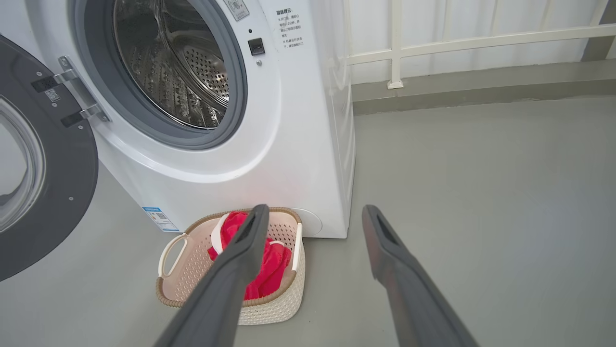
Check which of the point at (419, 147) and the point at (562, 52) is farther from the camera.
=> point at (562, 52)
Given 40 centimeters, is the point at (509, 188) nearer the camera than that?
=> no
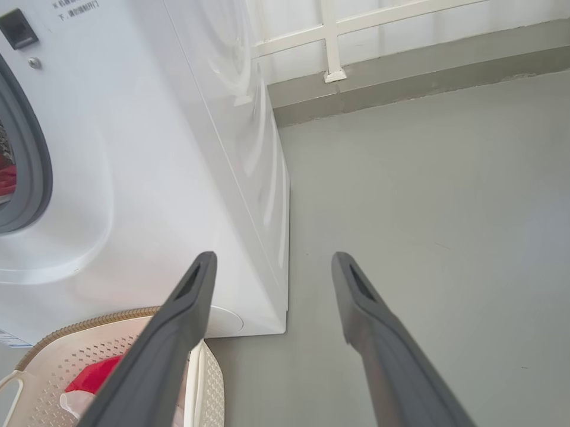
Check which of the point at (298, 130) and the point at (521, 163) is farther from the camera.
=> point at (298, 130)
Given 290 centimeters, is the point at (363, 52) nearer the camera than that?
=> yes
